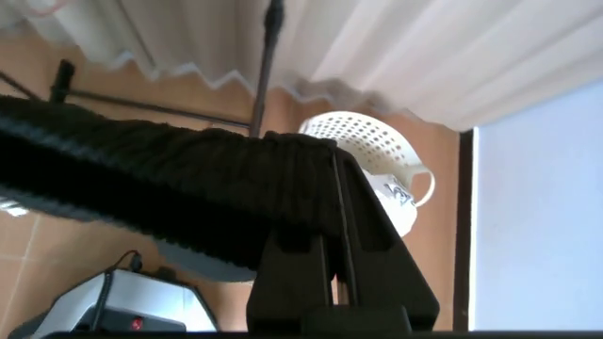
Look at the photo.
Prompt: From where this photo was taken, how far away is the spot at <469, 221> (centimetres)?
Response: 134.7 centimetres.

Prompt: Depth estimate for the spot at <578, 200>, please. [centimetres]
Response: 93.3 centimetres.

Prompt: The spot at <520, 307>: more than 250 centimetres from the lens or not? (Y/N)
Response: N.

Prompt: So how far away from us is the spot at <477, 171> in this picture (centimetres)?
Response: 135.5 centimetres.

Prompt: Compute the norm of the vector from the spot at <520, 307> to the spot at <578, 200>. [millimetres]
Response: 412 millimetres.

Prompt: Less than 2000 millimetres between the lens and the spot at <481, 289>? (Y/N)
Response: Y.

